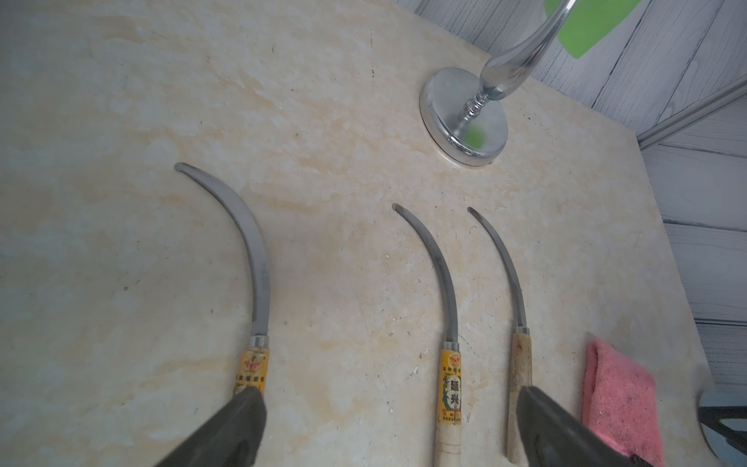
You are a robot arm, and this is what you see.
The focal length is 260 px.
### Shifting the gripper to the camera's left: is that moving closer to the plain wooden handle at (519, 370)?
no

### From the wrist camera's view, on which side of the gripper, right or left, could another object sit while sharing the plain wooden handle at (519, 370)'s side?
right

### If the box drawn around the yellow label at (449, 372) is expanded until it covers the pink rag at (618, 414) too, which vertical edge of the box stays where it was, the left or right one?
left

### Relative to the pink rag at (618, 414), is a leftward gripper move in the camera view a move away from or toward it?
away from

